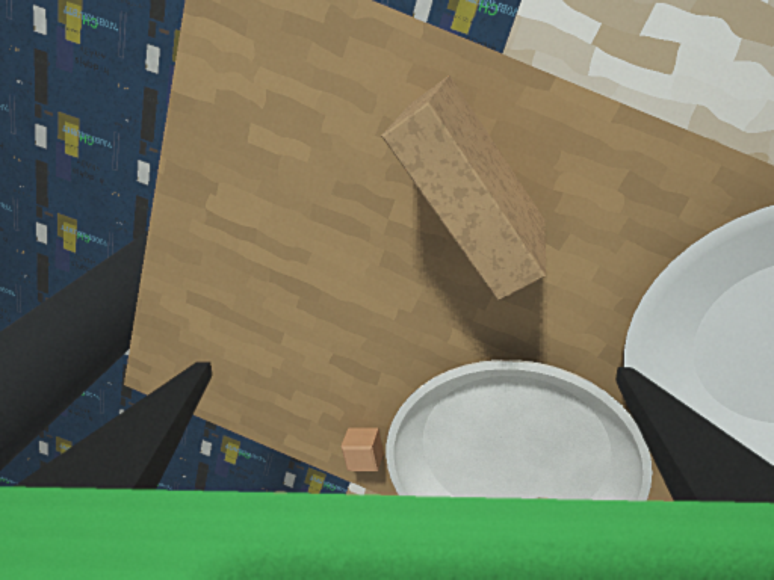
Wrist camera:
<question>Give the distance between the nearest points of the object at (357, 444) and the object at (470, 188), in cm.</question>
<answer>14.2</answer>
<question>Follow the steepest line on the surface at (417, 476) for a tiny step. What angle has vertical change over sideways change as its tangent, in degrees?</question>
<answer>39</answer>
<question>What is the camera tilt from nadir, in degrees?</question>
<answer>30</answer>
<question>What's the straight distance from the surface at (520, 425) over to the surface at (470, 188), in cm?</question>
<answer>16.9</answer>
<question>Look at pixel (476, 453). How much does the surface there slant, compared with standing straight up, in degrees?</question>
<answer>90</answer>
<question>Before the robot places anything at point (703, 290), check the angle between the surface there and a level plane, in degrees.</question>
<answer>19</answer>
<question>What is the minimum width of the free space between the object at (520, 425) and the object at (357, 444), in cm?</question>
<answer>0.7</answer>
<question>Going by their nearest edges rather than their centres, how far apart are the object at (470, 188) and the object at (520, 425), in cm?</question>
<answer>5.8</answer>
